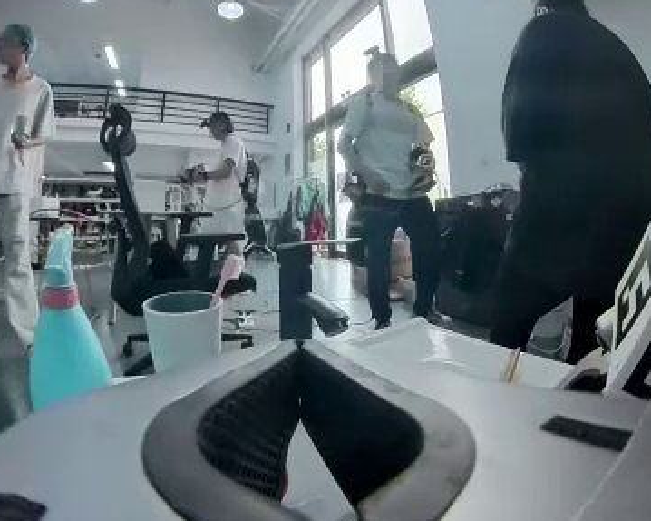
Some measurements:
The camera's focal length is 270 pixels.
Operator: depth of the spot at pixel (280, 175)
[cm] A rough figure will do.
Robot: About 613 centimetres
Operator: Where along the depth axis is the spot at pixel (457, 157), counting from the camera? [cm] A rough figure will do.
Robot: About 255 centimetres
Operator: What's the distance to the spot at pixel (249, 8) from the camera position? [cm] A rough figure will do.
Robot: About 429 centimetres
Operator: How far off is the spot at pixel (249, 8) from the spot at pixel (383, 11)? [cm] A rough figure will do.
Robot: About 329 centimetres
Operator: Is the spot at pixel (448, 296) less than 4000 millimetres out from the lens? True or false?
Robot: True
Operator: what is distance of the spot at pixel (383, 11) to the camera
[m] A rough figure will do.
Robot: About 3.20 metres
